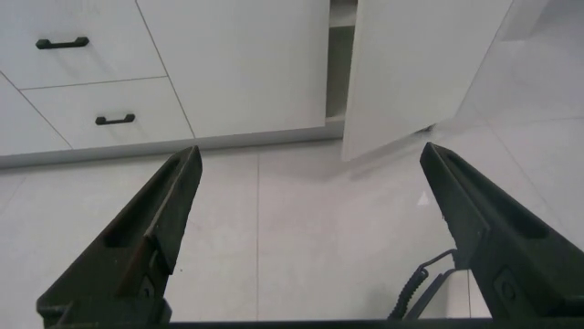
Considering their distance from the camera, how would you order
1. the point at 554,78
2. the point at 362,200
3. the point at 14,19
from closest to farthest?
1. the point at 14,19
2. the point at 362,200
3. the point at 554,78

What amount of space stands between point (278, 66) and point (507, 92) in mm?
969

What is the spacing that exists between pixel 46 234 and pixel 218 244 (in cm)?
50.6

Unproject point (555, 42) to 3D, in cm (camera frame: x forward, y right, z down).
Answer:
(136.4, 122.8, -57.8)

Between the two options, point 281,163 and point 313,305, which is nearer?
point 313,305

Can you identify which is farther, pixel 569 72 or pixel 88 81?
pixel 569 72

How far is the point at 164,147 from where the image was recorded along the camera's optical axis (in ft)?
3.183

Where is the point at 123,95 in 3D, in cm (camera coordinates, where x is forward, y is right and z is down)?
(75.5, -43.3, -18.2)

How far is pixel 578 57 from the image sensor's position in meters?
1.287

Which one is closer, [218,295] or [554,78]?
[218,295]

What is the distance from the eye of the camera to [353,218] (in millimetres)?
824

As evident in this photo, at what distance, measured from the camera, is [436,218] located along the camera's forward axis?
812mm

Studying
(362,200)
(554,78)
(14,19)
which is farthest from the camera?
(554,78)

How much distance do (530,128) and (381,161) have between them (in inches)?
22.11

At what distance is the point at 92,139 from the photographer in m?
0.865

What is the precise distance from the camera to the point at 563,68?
1240mm

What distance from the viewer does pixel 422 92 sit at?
0.743 meters

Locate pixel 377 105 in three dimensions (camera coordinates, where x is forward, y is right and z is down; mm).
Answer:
(702, 201, -144)

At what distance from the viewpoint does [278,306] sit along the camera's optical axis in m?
0.690

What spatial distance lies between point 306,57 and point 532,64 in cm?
115.3

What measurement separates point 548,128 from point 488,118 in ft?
0.645

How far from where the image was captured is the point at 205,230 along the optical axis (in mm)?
822

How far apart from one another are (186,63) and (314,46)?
0.994 feet
